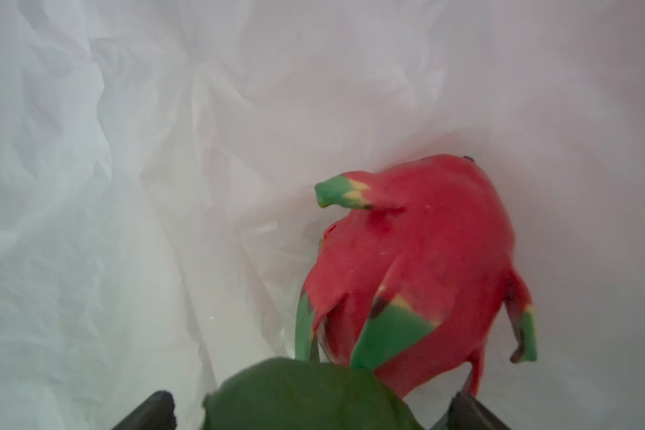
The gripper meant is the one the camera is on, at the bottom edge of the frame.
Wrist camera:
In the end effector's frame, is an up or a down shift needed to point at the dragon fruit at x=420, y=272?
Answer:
up
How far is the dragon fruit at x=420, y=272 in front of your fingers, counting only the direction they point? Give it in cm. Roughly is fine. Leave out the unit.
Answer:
2
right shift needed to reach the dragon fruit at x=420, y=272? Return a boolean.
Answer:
True
